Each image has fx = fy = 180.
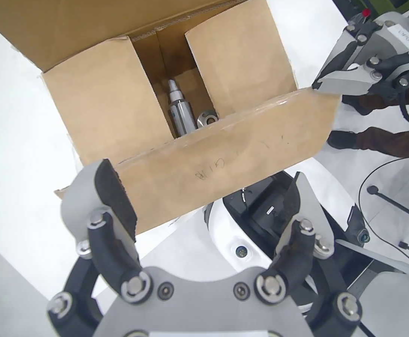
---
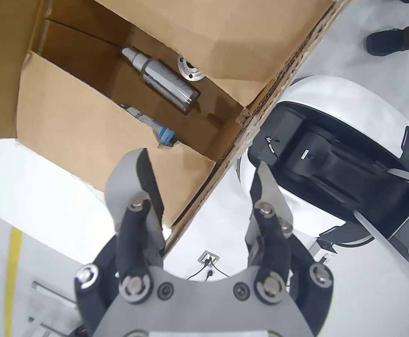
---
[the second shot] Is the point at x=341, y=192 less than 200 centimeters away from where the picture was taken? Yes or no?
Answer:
yes
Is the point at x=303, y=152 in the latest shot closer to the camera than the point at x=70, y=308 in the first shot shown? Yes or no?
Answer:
no
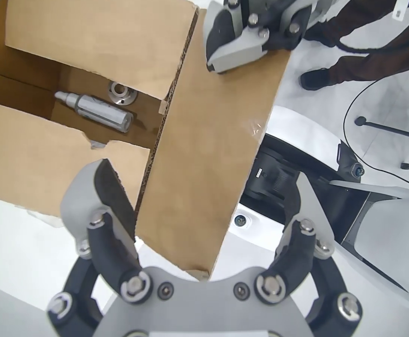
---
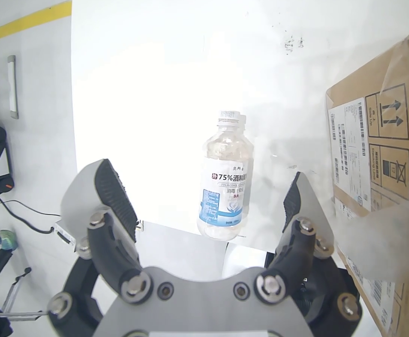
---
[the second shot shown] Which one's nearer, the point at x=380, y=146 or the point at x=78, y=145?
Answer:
the point at x=78, y=145
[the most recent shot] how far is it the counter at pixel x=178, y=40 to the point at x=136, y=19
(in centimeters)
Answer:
9.2 centimeters
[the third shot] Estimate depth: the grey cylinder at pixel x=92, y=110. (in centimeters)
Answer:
30.1 centimeters
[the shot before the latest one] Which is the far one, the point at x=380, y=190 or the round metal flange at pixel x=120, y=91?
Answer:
the point at x=380, y=190
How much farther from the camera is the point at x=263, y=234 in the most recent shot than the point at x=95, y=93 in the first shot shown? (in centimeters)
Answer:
7.8 centimeters
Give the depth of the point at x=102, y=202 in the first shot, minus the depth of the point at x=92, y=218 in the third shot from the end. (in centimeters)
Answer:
-30.4 centimeters
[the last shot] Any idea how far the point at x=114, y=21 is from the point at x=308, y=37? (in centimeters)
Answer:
31.9 centimeters
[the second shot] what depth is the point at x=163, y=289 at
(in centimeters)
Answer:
5.9 centimeters
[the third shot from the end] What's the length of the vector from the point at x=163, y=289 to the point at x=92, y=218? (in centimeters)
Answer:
40.2 centimeters
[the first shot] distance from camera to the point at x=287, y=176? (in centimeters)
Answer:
74.1 centimeters
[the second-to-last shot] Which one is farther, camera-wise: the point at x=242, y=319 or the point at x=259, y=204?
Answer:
the point at x=259, y=204
